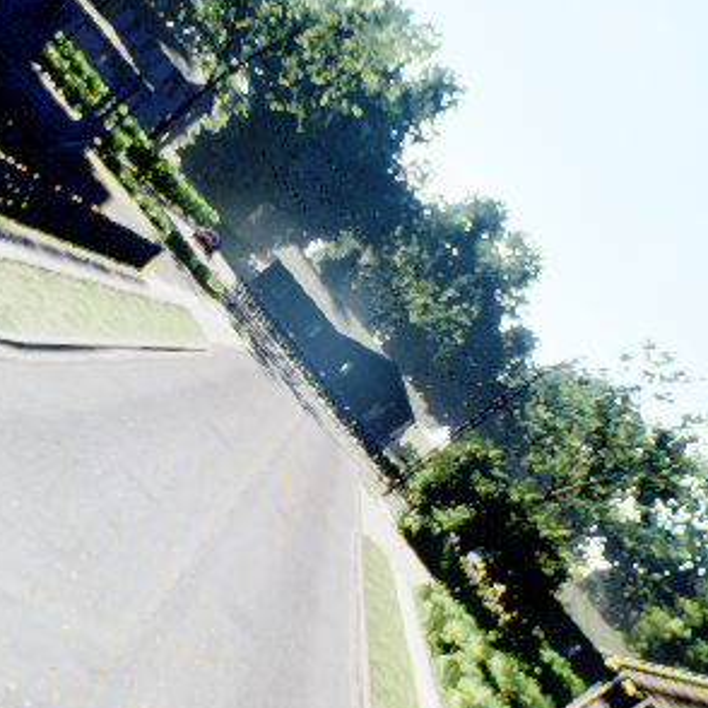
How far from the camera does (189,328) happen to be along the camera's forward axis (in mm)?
27408

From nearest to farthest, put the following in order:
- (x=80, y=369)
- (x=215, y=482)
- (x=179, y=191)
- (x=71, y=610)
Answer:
(x=71, y=610) < (x=80, y=369) < (x=215, y=482) < (x=179, y=191)

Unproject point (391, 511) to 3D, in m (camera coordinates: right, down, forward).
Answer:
(1.87, 9.29, 45.09)

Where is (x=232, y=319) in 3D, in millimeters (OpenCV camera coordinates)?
(-7176, -1904, 43455)

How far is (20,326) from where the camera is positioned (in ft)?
39.9

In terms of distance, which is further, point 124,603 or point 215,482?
point 215,482

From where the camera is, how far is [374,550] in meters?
28.9

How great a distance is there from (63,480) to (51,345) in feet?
13.1

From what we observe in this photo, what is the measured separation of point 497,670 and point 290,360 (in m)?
33.8

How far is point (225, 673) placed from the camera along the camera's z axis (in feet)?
33.0

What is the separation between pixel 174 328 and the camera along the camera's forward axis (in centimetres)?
2479

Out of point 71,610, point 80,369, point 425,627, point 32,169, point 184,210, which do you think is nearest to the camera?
point 71,610

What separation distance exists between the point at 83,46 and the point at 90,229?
62964 millimetres

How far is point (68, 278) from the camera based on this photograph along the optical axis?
17221 millimetres

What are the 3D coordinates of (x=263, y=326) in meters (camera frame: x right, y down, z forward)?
(-7.42, -2.04, 59.89)

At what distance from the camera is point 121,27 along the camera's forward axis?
79163 mm

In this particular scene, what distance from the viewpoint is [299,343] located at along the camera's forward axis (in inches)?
2981

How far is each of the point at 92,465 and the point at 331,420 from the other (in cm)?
4437

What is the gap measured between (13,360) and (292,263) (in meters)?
65.9

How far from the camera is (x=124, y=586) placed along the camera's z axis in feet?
30.2

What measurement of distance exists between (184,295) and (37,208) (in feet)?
54.6

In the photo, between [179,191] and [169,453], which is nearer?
[169,453]

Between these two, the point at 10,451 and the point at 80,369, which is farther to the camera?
the point at 80,369
